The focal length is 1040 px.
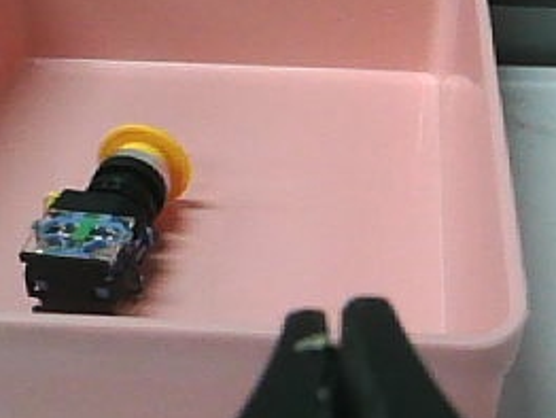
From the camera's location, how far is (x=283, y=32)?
52.6cm

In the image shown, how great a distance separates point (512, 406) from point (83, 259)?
15.1cm

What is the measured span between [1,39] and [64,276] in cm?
19.3

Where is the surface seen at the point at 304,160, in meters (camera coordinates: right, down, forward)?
(0.012, -0.022, 0.463)

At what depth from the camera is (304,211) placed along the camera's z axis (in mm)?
432

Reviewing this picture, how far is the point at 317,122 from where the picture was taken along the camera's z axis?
491 millimetres

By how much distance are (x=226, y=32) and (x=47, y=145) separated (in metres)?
0.111

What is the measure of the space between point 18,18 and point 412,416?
478 mm

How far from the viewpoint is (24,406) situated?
0.250 meters

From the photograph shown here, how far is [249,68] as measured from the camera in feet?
1.760

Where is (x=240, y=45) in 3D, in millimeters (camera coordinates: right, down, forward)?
(-19, -84, 533)

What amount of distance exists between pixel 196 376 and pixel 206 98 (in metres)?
0.287

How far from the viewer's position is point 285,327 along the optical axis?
4.15 inches

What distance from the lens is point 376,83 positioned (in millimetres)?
522

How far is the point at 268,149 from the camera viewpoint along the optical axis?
47.1 centimetres

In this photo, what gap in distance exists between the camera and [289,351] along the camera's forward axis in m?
0.101

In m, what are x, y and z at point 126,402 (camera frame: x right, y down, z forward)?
(-0.034, 0.043, 0.246)

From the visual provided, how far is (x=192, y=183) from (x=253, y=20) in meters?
0.115
